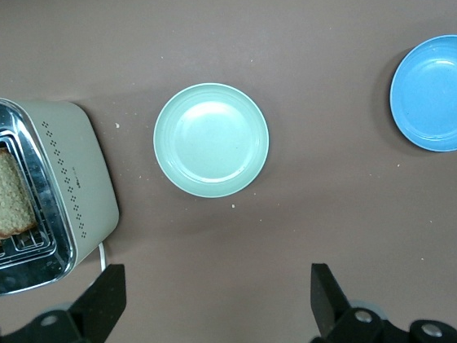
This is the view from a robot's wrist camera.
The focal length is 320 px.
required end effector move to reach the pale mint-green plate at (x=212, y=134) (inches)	left 1.5; up 2.2; forward 15.9
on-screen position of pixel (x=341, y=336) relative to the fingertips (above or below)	below
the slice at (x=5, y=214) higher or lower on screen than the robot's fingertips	higher
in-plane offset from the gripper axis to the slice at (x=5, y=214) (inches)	left 10.7; down 1.3
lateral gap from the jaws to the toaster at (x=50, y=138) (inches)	left 9.5
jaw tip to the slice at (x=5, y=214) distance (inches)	13.6
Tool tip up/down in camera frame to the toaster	up
